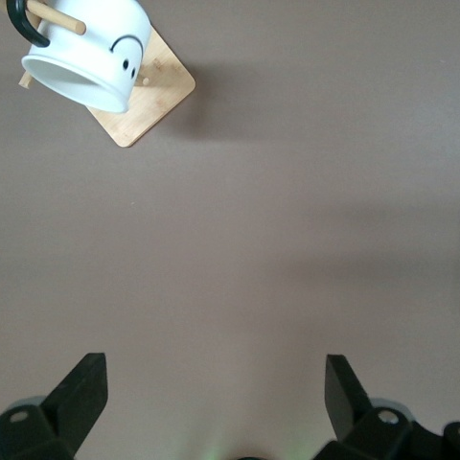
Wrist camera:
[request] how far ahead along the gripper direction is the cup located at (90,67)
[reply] About 6.3 in along the axis.
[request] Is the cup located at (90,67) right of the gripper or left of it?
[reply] Should be left.
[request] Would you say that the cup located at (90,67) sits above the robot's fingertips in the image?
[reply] Yes.
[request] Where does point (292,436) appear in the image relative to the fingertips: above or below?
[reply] Point (292,436) appears below the fingertips in the image.
